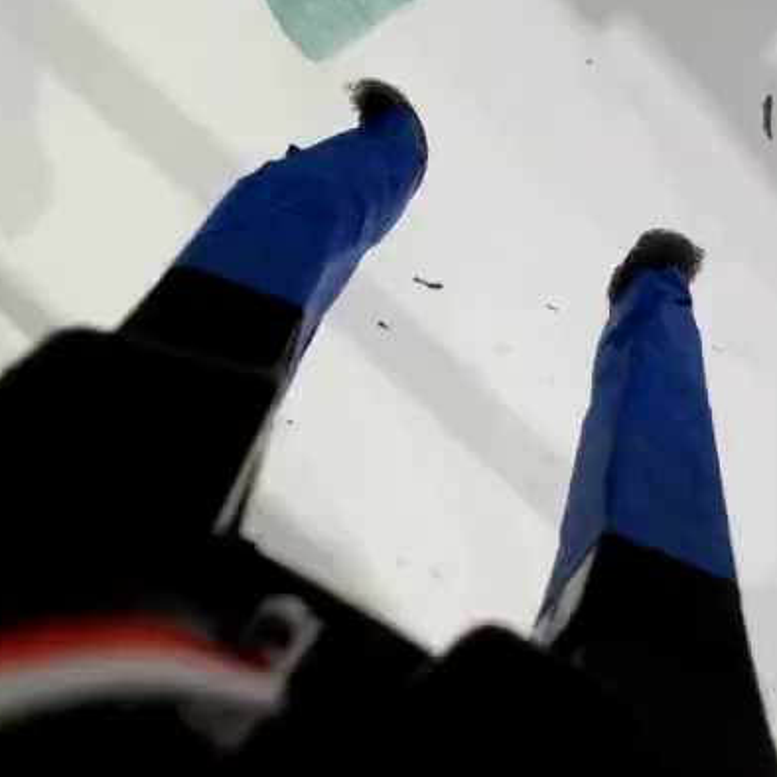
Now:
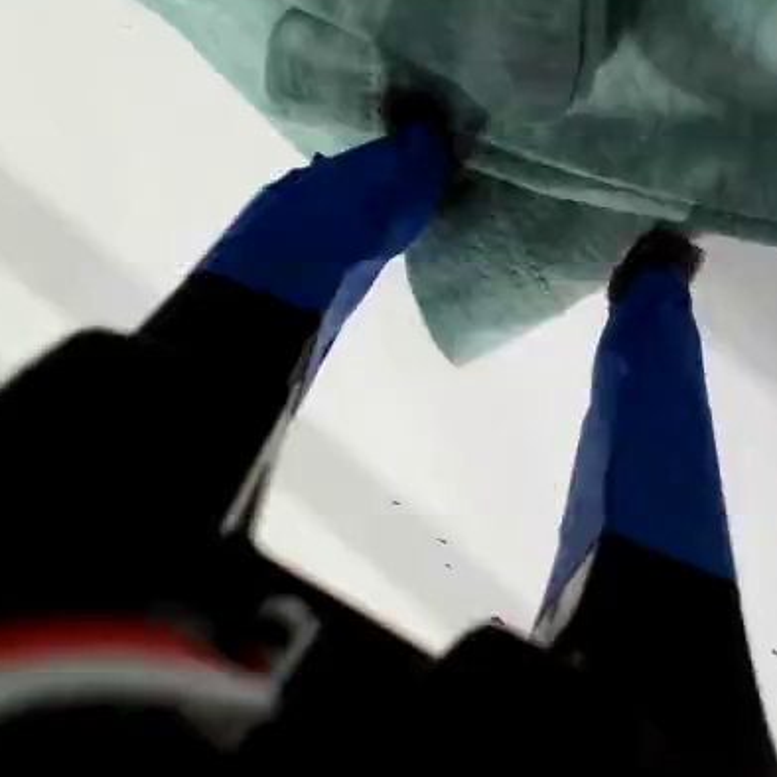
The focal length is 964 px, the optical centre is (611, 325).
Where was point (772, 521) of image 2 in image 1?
[573, 160]
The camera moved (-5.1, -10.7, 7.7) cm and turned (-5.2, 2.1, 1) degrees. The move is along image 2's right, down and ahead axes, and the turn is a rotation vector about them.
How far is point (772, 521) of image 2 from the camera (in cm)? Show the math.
In image 1: (573, 160)
Lens distortion: small
Without the rotation = (573, 160) rotated by (5.2, -2.1, -1) degrees = (533, 69)
Parallax in y = 69 - 521 = -452 px
Pixels from centre = 69 - 325 = -256 px
Depth = (focal length * move down - pixels from centre * move ahead) / parallax = (964 * (-10.7) - (-256) * 7.7) / (-452) = (-10314.8 - (-1971.2)) / (-452) = -8343.6 / (-452) = 18.5 cm
